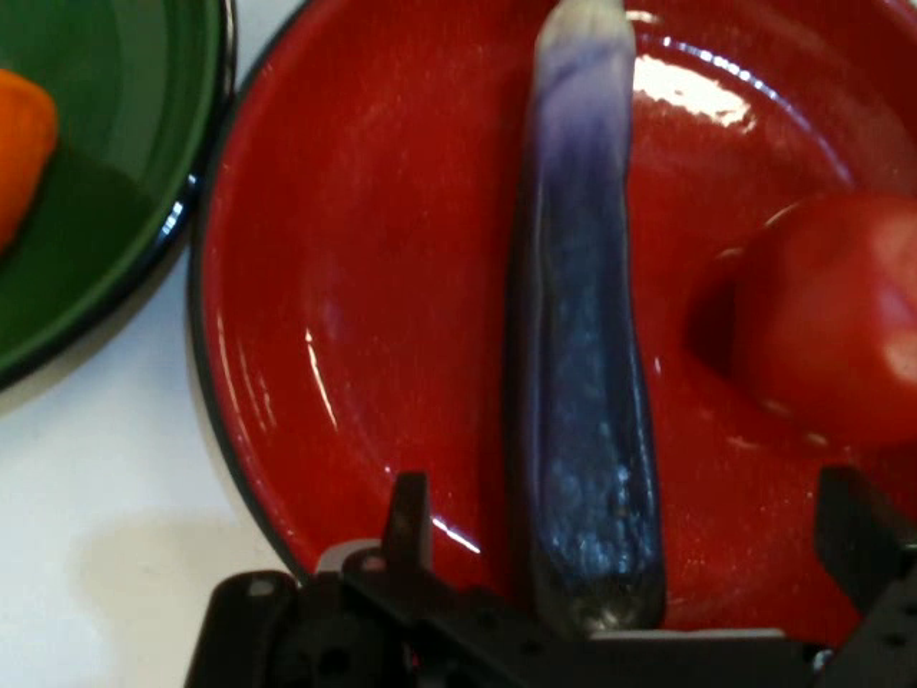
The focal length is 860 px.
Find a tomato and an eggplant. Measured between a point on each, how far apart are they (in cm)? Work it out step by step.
Tomato: at (830, 330), depth ≈ 22.7 cm
Eggplant: at (581, 360), depth ≈ 23.0 cm
Offset in the image plane ≈ 6.4 cm
Depth offset = 23.0 - 22.7 = 0.3 cm
Distance = sqrt(offset in the image plane^2 + depth offset^2) = sqrt(6.4^2 + 0.3^2) = 6.4 cm
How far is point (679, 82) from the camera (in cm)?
28.5
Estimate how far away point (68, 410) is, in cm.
25.0
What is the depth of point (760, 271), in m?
0.244
